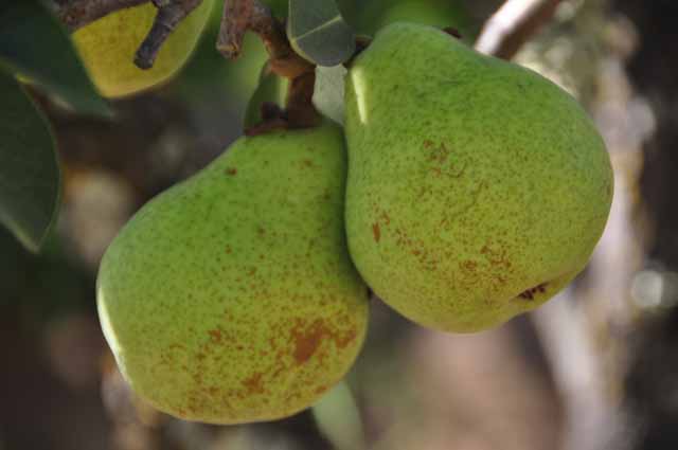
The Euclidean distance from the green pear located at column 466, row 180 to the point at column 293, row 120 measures 3.4 inches.
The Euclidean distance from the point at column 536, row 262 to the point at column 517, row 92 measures 1.7 inches.
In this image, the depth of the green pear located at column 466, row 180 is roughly 16.2 inches.
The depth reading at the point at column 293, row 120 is 19.0 inches.
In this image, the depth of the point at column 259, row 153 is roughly 18.6 inches.
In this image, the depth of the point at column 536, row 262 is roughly 16.4 inches.
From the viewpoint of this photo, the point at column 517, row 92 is 16.7 inches away.
